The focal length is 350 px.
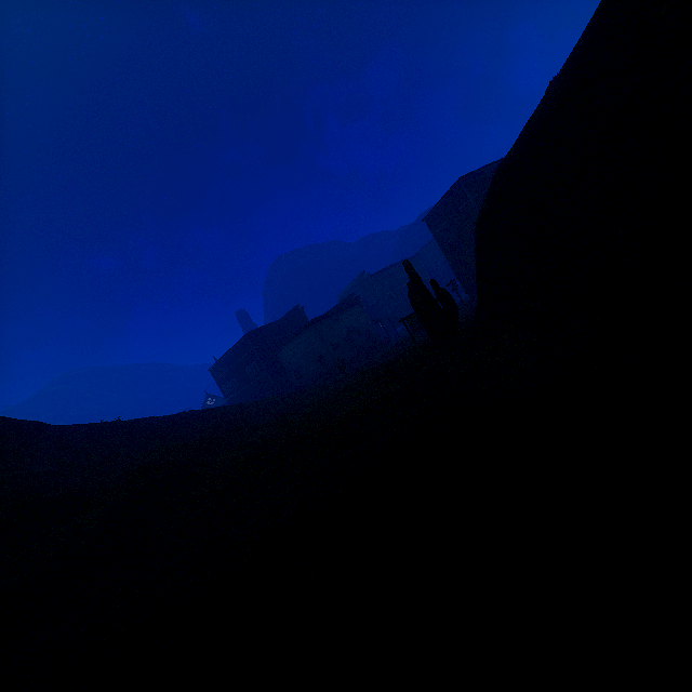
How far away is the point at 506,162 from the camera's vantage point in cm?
1322

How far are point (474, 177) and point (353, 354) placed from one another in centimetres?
2399

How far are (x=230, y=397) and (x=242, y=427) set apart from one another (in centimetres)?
3554

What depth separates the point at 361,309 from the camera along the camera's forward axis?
49.7 meters

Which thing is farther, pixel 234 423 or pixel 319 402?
pixel 234 423

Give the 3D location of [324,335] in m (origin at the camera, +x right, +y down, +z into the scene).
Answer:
(-2.65, -1.29, 43.50)

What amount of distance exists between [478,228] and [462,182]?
2290cm

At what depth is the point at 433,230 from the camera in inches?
1612

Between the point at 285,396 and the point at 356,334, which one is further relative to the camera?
the point at 356,334

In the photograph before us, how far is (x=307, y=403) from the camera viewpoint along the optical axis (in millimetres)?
27516

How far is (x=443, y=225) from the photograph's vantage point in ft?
127

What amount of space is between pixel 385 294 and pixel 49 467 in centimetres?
5085

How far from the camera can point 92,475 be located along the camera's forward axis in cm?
2080

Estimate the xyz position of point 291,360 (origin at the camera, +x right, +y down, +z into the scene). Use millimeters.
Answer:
(-7654, 2046, 48500)

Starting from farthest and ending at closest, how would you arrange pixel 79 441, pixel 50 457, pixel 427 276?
pixel 427 276, pixel 79 441, pixel 50 457

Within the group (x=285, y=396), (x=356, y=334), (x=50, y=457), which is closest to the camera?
(x=50, y=457)

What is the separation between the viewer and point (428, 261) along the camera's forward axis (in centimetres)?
7938

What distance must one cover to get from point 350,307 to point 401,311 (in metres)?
16.8

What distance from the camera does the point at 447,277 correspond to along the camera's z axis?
7762cm

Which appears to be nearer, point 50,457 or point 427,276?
point 50,457

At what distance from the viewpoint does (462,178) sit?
33.7 metres

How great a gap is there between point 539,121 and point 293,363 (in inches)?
1597

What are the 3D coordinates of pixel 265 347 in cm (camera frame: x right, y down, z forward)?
(-1188, 24, 5103)
